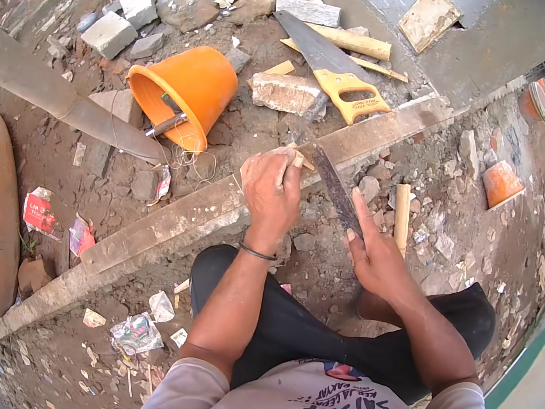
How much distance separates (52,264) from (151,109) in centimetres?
60.3

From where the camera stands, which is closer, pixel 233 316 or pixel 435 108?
pixel 233 316

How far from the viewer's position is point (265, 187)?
0.318m

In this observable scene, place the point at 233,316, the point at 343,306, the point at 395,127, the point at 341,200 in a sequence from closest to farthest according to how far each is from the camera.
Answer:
the point at 233,316 < the point at 341,200 < the point at 395,127 < the point at 343,306

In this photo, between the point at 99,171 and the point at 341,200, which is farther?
the point at 99,171

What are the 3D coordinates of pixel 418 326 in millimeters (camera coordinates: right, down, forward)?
(215, 173, 267)

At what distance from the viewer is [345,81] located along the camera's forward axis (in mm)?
466

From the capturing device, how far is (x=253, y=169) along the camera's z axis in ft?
1.154

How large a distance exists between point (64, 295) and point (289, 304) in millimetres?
542

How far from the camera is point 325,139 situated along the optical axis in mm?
406

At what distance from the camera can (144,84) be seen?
47.4cm

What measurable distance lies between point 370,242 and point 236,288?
0.206m

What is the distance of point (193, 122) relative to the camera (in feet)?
1.340

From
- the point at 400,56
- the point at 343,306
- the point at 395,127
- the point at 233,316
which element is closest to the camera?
the point at 233,316

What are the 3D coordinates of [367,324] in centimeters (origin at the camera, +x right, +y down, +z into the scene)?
(34.6, 42.4, 73.2)

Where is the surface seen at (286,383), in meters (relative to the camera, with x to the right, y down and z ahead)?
(0.026, 0.272, 0.291)

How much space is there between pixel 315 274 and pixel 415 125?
53.1 cm

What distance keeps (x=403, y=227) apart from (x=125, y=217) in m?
0.887

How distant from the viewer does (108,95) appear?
0.479 m

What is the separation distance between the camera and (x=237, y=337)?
1.082 ft

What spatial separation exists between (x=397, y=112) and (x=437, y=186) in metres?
0.567

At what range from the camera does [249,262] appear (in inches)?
13.39

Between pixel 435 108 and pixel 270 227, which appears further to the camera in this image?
pixel 435 108
